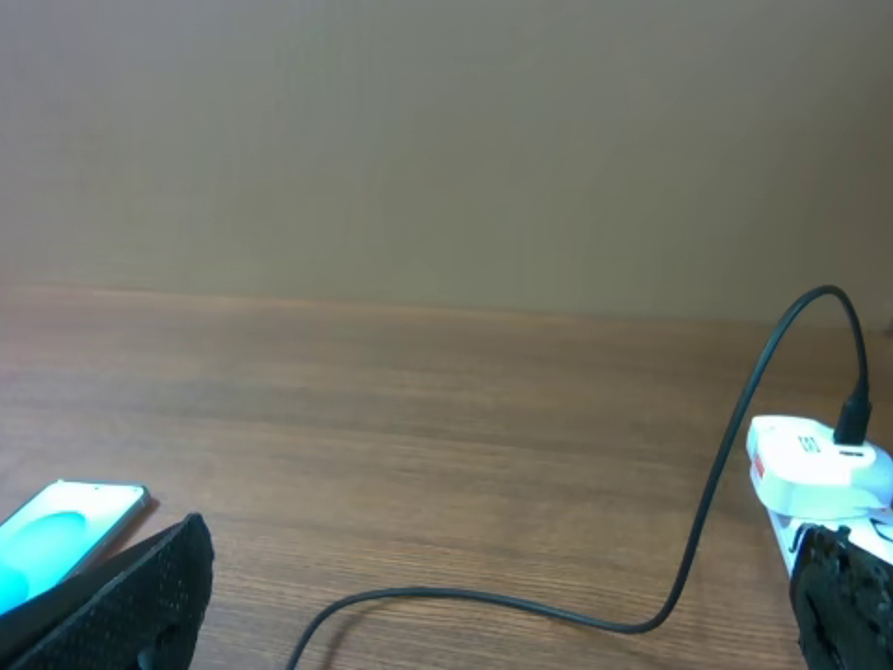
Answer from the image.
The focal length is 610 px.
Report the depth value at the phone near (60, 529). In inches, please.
Around 13.5 inches
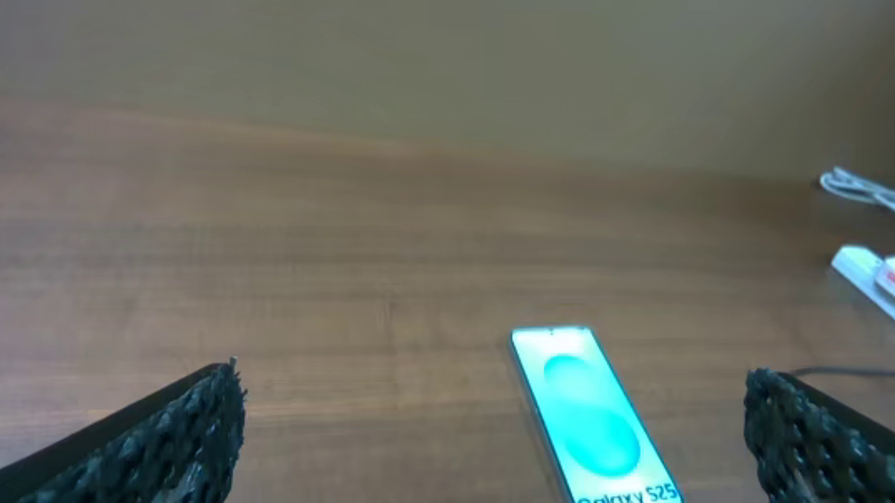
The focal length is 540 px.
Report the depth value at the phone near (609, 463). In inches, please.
Around 12.7 inches
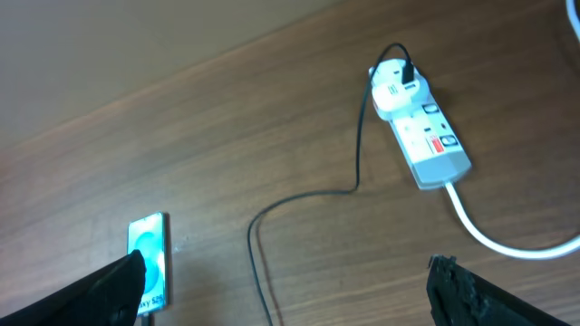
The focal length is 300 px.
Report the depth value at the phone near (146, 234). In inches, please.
Around 18.3 inches
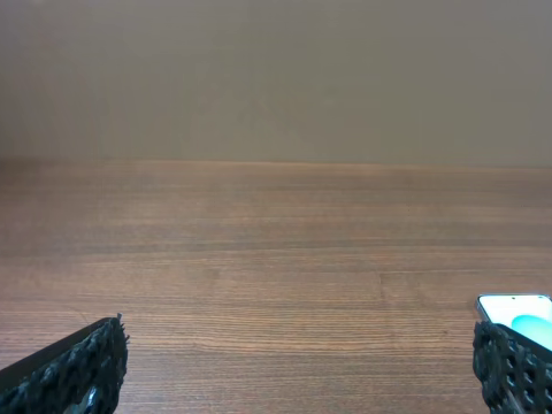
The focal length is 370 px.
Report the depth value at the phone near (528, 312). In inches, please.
Around 13.0 inches
